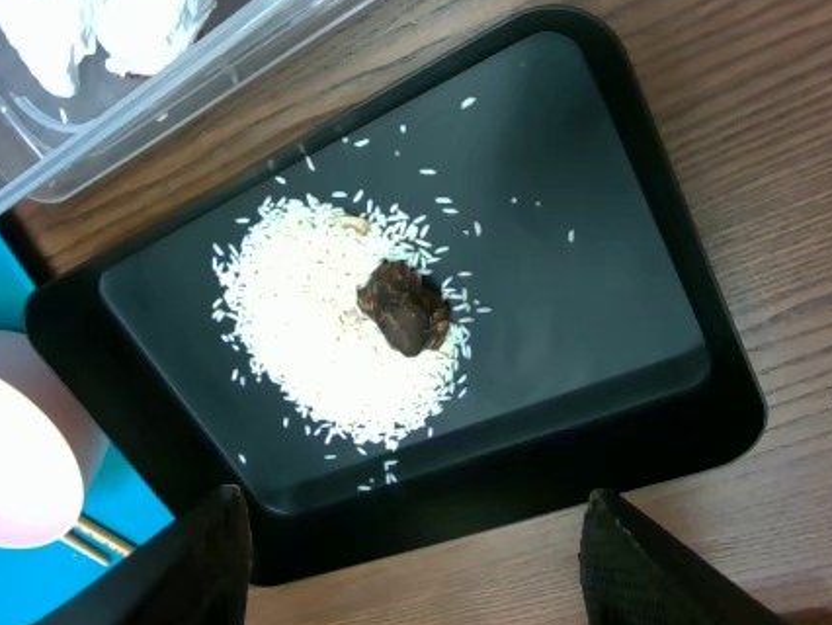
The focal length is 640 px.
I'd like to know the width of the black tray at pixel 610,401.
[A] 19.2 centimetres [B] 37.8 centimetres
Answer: [A] 19.2 centimetres
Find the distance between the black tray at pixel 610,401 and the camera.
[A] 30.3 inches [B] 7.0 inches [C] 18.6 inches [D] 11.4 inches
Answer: [D] 11.4 inches
